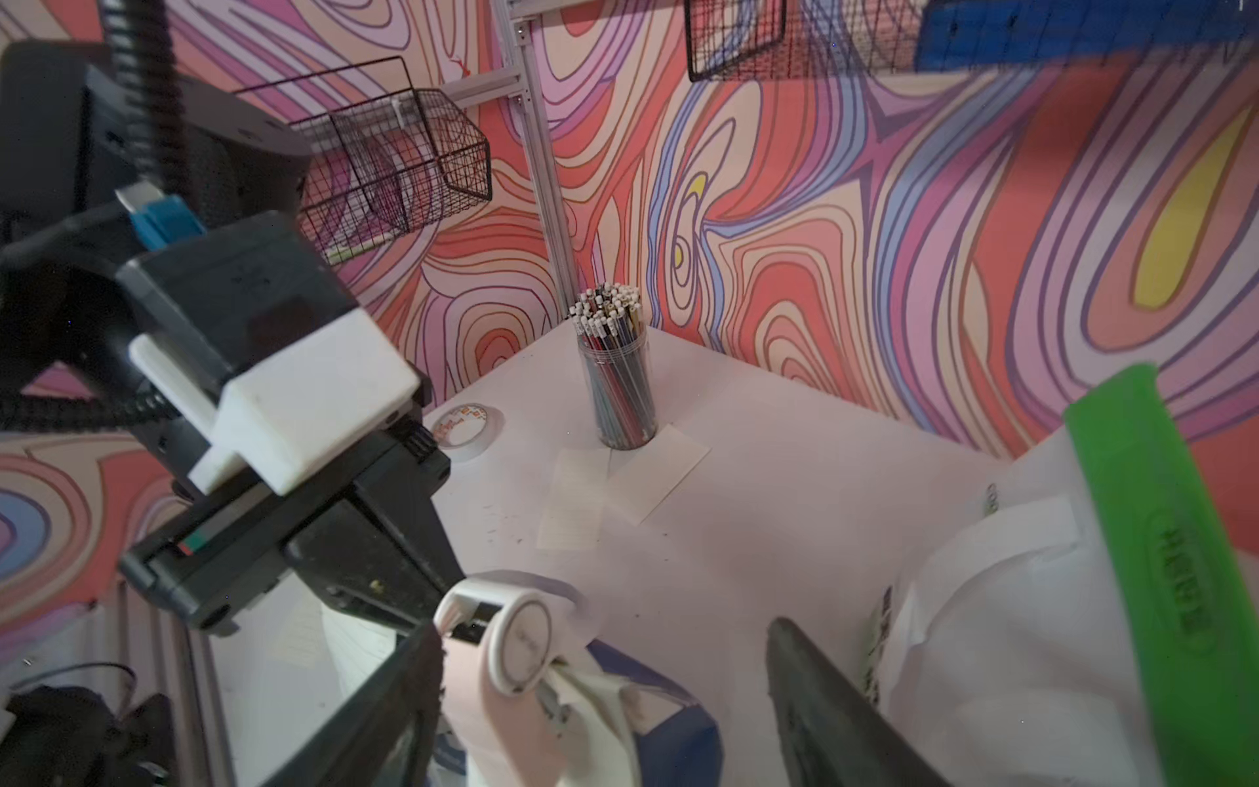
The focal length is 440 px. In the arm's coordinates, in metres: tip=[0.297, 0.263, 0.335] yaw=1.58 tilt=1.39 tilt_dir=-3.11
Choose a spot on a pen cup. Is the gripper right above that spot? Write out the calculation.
Pen cup: at (614, 367)
Going straight down, the gripper lands at: (639, 763)
Offset right in the picture ≈ -0.021 m
Offset up in the picture ≈ 0.372 m
Picture right, in the arm's axes = (cos(yaw), sin(yaw)) = (cos(1.58), sin(1.58)) = (-0.009, 1.000)
Picture up, in the arm's axes = (-sin(yaw), cos(yaw)) = (-1.000, -0.009)
Move = offset right · picture right + offset up · picture up = -0.021 · (-0.009, 1.000) + 0.372 · (-1.000, -0.009) = (-0.372, -0.024) m
Target = tip + move = (0.297, 0.263) + (-0.372, -0.024) = (-0.075, 0.239) m
Distance to move = √((-0.372)² + (-0.024)²) = 0.373 m
Lined up (within 0.02 m)? 0.373 ≥ 0.02, so no
